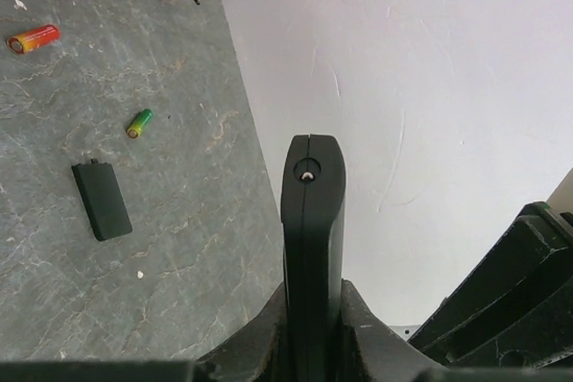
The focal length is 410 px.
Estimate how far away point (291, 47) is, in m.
0.76
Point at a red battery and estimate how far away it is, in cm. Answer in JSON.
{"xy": [33, 38], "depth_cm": 26.5}
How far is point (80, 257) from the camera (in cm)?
27.4
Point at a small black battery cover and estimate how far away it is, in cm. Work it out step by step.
Pixel: (101, 199)
Endpoints: (90, 163), (115, 237)
Size in pixels = √((115 - 90)² + (237 - 163)²) = 78 px
Actual size ≈ 5.7 cm
Distance from the camera = focal length × actual size / size in pixels = 410 × 5.7 / 78 = 30.0 cm
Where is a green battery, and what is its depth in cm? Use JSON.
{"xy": [139, 122], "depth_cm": 36.7}
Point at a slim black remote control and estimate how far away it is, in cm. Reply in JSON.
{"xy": [313, 259], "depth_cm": 8.5}
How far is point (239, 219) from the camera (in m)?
0.58
